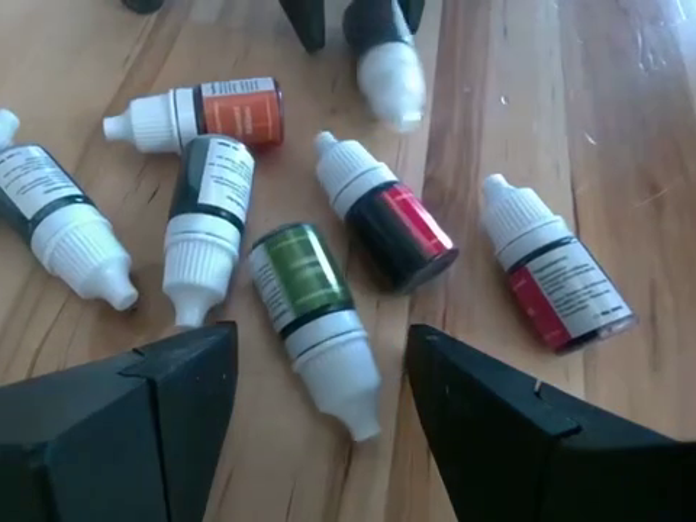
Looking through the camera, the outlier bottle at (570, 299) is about 0.105 m away.
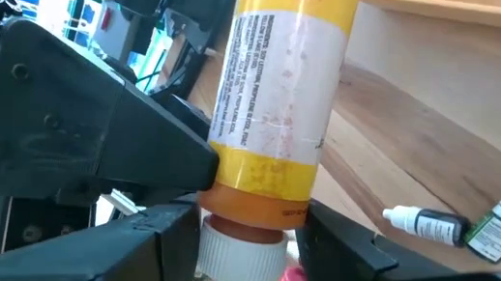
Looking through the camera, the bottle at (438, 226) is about 0.184 m away.
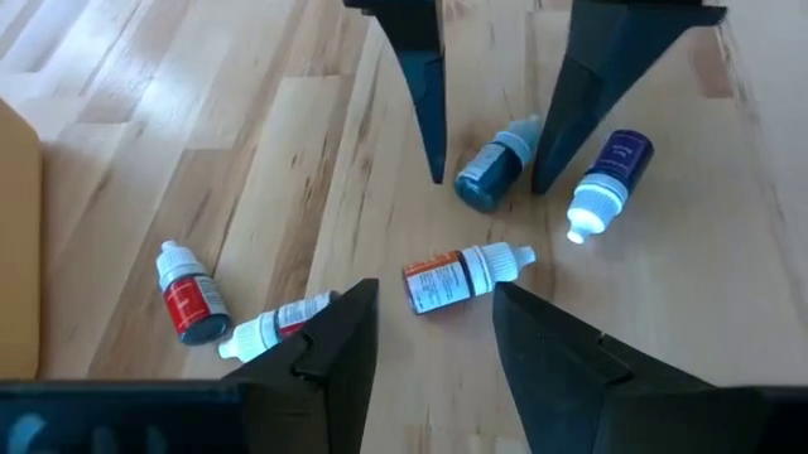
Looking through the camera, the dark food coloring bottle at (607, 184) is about 0.151 m away.
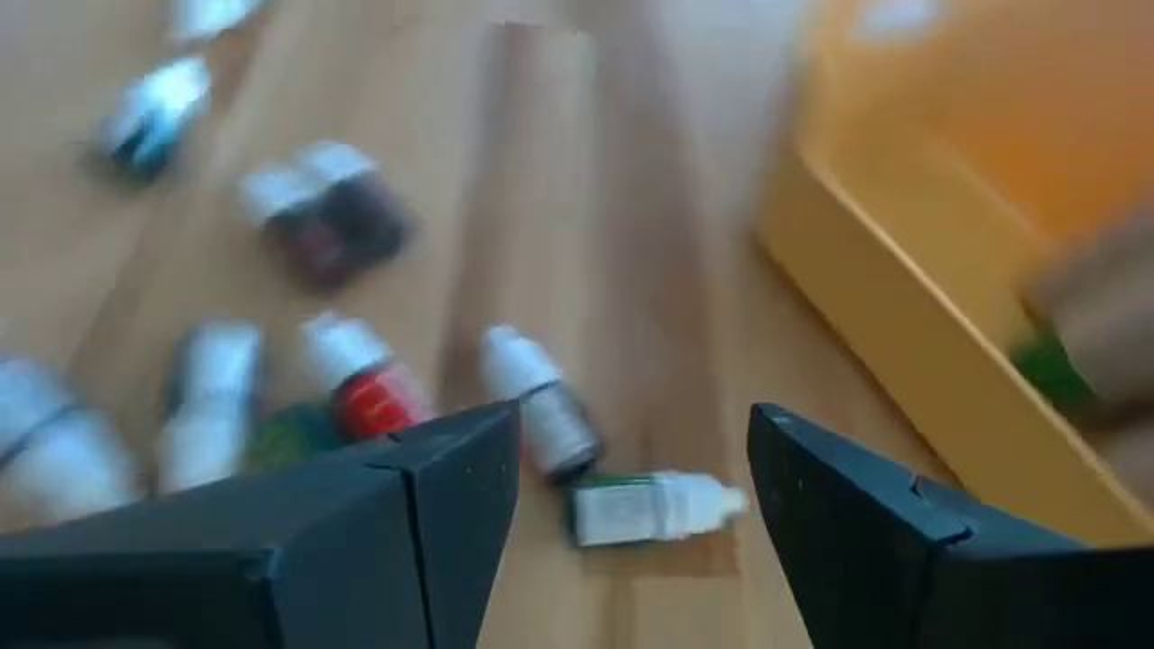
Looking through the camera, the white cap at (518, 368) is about 0.164 m away.
